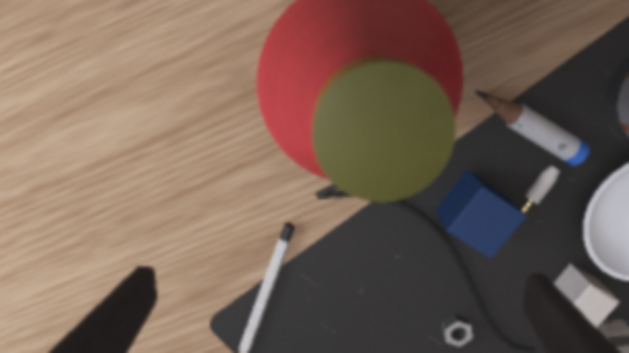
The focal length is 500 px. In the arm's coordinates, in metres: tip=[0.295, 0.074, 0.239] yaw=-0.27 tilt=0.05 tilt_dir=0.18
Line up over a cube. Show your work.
Cube: at (480, 214)
Going straight down, the gripper lands at: (329, 120)
Offset right in the picture ≈ 0.094 m
Offset up in the picture ≈ -0.052 m
Picture right, in the arm's axes = (cos(yaw), sin(yaw)) = (cos(-0.27), sin(-0.27)) = (0.964, -0.267)
Picture up, in the arm's axes = (-sin(yaw), cos(yaw)) = (0.267, 0.964)
Move = offset right · picture right + offset up · picture up = 0.094 · (0.964, -0.267) + (-0.052) · (0.267, 0.964) = (0.077, -0.075) m
Target = tip + move = (0.295, 0.074) + (0.077, -0.075) = (0.372, -0.001) m
Length of the move = √(0.077² + (-0.075)²) = 0.107 m
Lined up already (within 0.02 m)? 0.107 ≥ 0.02, so no
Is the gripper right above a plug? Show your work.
Plug: at (540, 187)
Going straight down, the gripper lands at: (329, 120)
Offset right in the picture ≈ 0.143 m
Offset up in the picture ≈ -0.043 m
Picture right, in the arm's axes = (cos(yaw), sin(yaw)) = (cos(-0.27), sin(-0.27)) = (0.964, -0.267)
Picture up, in the arm's axes = (-sin(yaw), cos(yaw)) = (0.267, 0.964)
Move = offset right · picture right + offset up · picture up = 0.143 · (0.964, -0.267) + (-0.043) · (0.267, 0.964) = (0.126, -0.080) m
Target = tip + move = (0.295, 0.074) + (0.126, -0.080) = (0.421, -0.006) m
Length of the move = √(0.126² + (-0.080)²) = 0.149 m
Lined up (within 0.02 m)? 0.149 ≥ 0.02, so no
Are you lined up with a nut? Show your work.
Nut: at (459, 335)
Going straight down, the gripper lands at: (329, 120)
Offset right in the picture ≈ 0.100 m
Offset up in the picture ≈ -0.164 m
Picture right, in the arm's axes = (cos(yaw), sin(yaw)) = (cos(-0.27), sin(-0.27)) = (0.964, -0.267)
Picture up, in the arm's axes = (-sin(yaw), cos(yaw)) = (0.267, 0.964)
Move = offset right · picture right + offset up · picture up = 0.100 · (0.964, -0.267) + (-0.164) · (0.267, 0.964) = (0.053, -0.185) m
Target = tip + move = (0.295, 0.074) + (0.053, -0.185) = (0.348, -0.111) m
Length of the move = √(0.053² + (-0.185)²) = 0.192 m
Lined up (within 0.02 m)? 0.192 ≥ 0.02, so no
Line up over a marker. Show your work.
Marker: at (538, 129)
Going straight down, the gripper lands at: (329, 120)
Offset right in the picture ≈ 0.132 m
Offset up in the picture ≈ -0.001 m
Picture right, in the arm's axes = (cos(yaw), sin(yaw)) = (cos(-0.27), sin(-0.27)) = (0.964, -0.267)
Picture up, in the arm's axes = (-sin(yaw), cos(yaw)) = (0.267, 0.964)
Move = offset right · picture right + offset up · picture up = 0.132 · (0.964, -0.267) + (-0.001) · (0.267, 0.964) = (0.127, -0.036) m
Target = tip + move = (0.295, 0.074) + (0.127, -0.036) = (0.422, 0.038) m
Length of the move = √(0.127² + (-0.036)²) = 0.132 m
Lined up already (within 0.02 m)? 0.132 ≥ 0.02, so no
